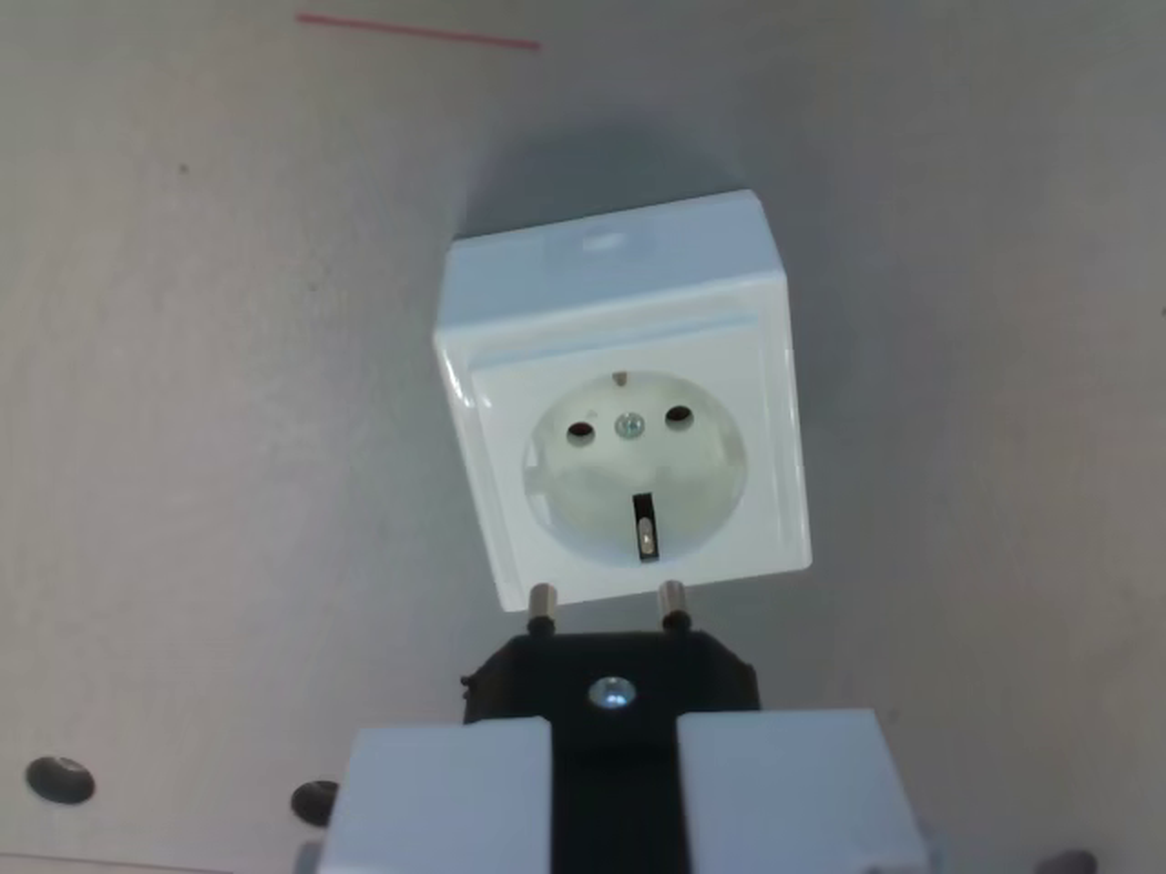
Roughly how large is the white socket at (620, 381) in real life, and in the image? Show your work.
Real size ≈ 7.3 cm
Edges: (595, 216), (653, 589)
Apparent size = √((653 - 595)² + (589 - 216)²) = 377 px
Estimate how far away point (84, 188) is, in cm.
21.8
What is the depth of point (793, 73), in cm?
21.0
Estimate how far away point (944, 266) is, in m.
0.229
